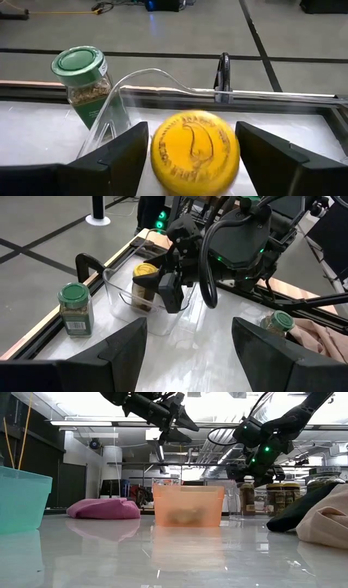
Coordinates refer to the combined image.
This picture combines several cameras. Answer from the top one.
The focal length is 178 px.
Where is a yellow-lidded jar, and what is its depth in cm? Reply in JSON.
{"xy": [194, 152], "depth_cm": 8.5}
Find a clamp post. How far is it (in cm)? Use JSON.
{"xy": [224, 76], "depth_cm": 24.5}
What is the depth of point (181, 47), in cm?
188.7
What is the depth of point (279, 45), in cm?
191.2
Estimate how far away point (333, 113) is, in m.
0.237
